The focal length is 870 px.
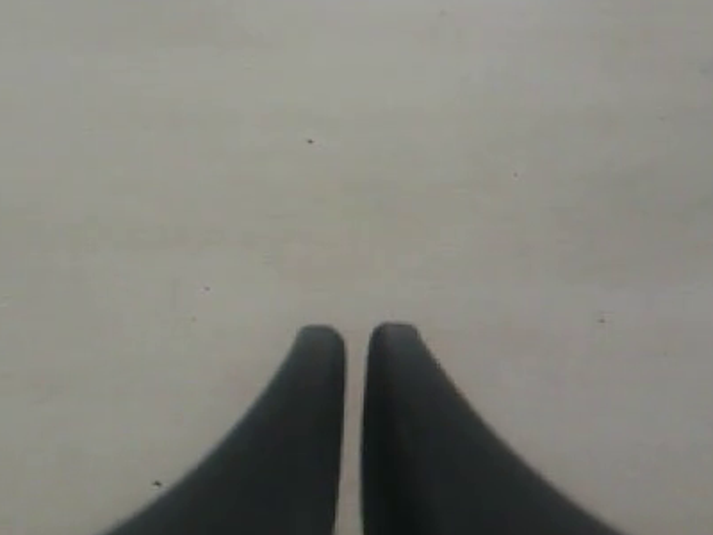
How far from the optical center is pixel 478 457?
8.3 centimetres

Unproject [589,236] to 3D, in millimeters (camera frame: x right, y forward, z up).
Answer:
(114, 428, 15)

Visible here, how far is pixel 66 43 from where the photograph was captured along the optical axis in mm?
601

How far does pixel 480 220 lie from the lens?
0.439 m

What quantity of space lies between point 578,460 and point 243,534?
0.278 metres

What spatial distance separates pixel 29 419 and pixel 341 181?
0.198 m

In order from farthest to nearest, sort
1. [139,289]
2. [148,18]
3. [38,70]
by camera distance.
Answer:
[148,18]
[38,70]
[139,289]

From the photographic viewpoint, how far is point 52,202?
45.5 cm

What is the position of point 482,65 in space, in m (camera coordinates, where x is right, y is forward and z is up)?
(0.084, 0.573, 0.134)

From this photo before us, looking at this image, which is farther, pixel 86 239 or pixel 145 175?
pixel 145 175

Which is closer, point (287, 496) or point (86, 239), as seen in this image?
point (287, 496)

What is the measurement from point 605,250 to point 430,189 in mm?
95

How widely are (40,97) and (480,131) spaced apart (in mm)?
272

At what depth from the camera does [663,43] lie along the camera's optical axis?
0.594 metres

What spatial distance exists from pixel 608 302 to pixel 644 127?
0.530 feet

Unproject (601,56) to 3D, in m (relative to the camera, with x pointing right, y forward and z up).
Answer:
(0.165, 0.580, 0.142)

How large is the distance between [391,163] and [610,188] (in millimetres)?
118

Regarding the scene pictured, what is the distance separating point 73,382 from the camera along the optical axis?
14.11 inches

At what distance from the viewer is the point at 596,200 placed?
1.481 feet

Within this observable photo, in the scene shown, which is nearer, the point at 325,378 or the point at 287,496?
the point at 287,496

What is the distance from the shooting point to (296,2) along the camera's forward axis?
0.655m

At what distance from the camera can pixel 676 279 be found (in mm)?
402

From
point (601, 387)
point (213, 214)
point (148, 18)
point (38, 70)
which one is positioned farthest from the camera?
point (148, 18)
